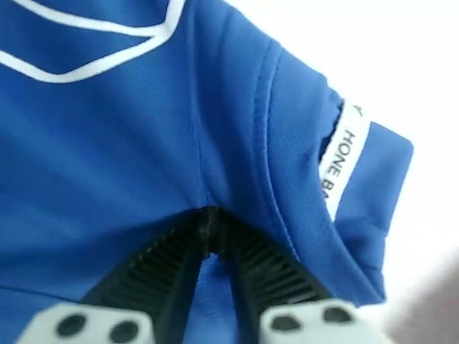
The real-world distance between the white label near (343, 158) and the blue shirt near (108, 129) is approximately 3.3 in.
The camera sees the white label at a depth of 4.5 in.
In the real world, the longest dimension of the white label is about 1.3 in.
